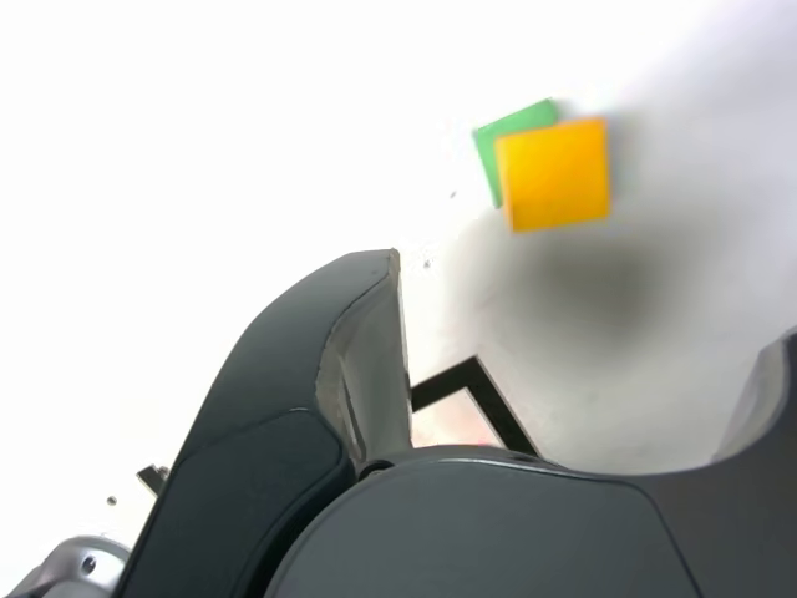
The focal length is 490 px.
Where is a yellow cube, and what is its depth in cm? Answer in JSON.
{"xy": [554, 173], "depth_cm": 21.5}
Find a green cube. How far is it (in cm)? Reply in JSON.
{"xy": [491, 143], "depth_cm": 23.3}
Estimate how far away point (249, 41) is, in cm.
26.6
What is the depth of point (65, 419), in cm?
37.8
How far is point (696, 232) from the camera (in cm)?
27.2
